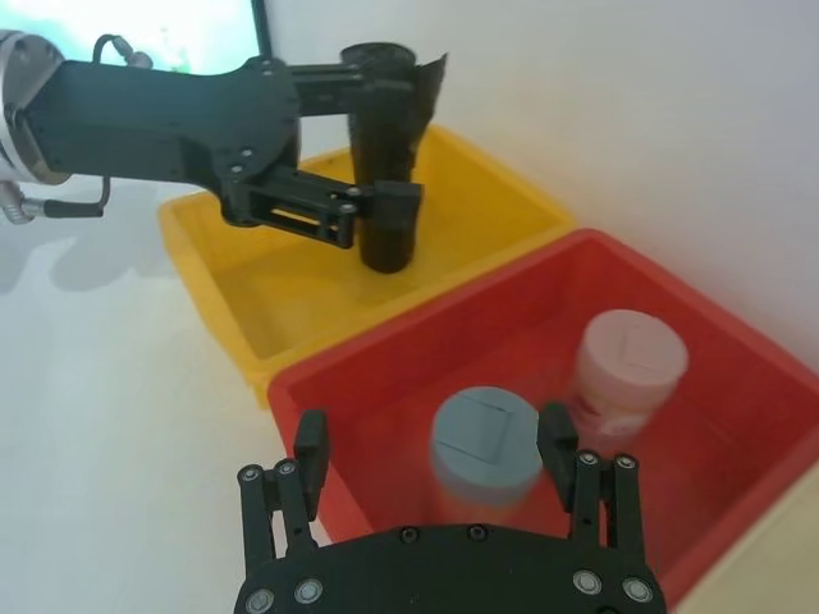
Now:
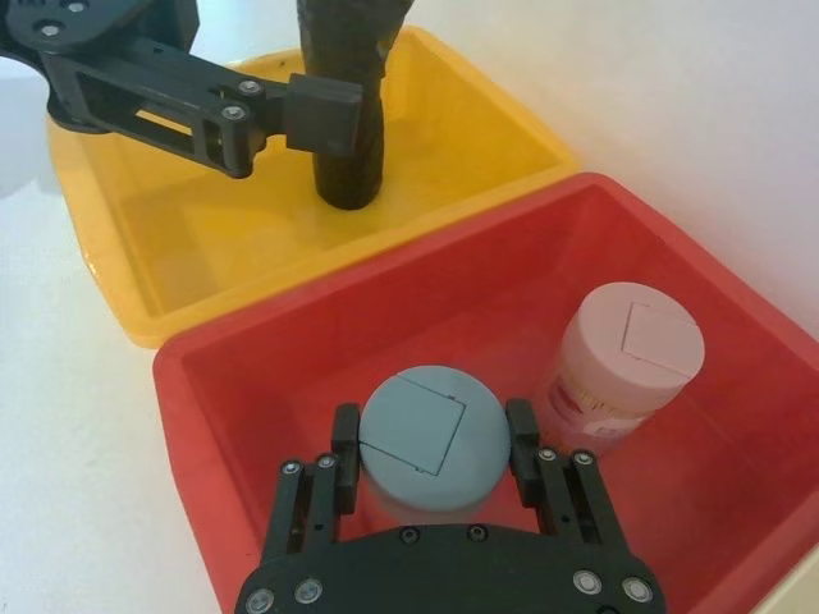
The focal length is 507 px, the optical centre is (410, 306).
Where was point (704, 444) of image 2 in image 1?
[706, 443]
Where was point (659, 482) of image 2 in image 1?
[671, 476]
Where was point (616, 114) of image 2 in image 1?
[601, 181]
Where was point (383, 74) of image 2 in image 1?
[413, 166]
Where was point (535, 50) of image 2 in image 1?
[531, 135]
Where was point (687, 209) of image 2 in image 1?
[669, 251]
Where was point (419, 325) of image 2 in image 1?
[457, 361]
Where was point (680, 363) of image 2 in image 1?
[668, 366]
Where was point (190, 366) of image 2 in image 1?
[291, 394]
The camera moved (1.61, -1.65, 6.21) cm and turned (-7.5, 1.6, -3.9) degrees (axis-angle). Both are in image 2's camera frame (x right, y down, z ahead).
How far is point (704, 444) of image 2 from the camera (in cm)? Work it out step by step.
Match in image 1: (706, 443)
Lens distortion: small
Corrected for the turn = (706, 443) rotated by (7.5, -1.6, 3.9) degrees = (672, 391)
Shift in y = 391 - 444 = -53 px
Pixels from centre = 391 - 306 = 85 px
Depth = (focal length × move down - pixels from centre × move ahead) / shift = (507 × (-1.65) - 85 × 6.21) / (-53) = (-836.55 - 527.85) / (-53) = -1364.4 / (-53) = 25.7 cm
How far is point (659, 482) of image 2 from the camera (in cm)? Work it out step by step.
Match in image 1: (671, 476)
Lens distortion: small
Corrected for the turn = (671, 476) rotated by (7.5, -1.6, 3.9) degrees = (635, 419)
Shift in y = 419 - 482 = -63 px
Pixels from centre = 419 - 306 = 113 px
Depth = (focal length × move down - pixels from centre × move ahead) / shift = (507 × (-1.65) - 113 × 6.21) / (-63) = (-836.55 - 701.73) / (-63) = -1538.28 / (-63) = 24.4 cm
